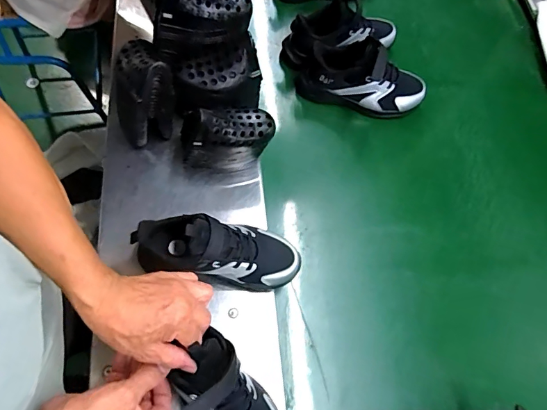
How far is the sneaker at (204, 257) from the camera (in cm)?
52.2
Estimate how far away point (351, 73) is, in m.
0.658
